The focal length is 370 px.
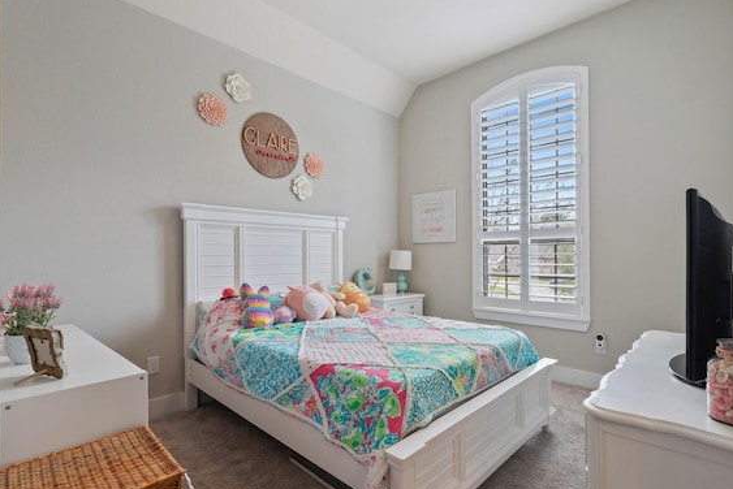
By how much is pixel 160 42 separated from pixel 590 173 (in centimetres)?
336

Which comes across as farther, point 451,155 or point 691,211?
point 451,155

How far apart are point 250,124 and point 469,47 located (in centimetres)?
212

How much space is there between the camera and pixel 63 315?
2.18 m

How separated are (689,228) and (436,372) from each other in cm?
100

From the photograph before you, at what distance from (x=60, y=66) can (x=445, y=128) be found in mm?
3155

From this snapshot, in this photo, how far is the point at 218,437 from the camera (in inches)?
86.5

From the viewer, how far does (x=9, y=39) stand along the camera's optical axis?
6.75 ft

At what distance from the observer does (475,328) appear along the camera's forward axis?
233 cm

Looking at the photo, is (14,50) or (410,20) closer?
(14,50)

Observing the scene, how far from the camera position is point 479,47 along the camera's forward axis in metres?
3.42

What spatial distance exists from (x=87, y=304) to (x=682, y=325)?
3.95 meters

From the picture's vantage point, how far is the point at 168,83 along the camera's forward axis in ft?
8.61

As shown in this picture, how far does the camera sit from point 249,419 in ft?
6.64

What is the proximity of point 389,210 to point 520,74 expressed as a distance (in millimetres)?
1858

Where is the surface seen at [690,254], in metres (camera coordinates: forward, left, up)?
(0.99, -0.89, -0.03)

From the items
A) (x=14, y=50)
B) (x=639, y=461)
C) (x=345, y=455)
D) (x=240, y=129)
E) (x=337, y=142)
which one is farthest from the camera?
(x=337, y=142)

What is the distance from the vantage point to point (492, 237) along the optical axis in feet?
11.5

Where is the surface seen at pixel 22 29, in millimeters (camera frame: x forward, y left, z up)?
(2099, 1908, 1197)

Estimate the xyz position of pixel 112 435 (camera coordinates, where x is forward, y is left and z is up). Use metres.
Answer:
(1.23, 0.85, -0.64)

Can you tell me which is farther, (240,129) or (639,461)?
(240,129)

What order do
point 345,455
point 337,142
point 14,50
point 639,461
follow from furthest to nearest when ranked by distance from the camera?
1. point 337,142
2. point 14,50
3. point 345,455
4. point 639,461

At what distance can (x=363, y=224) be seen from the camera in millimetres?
3975
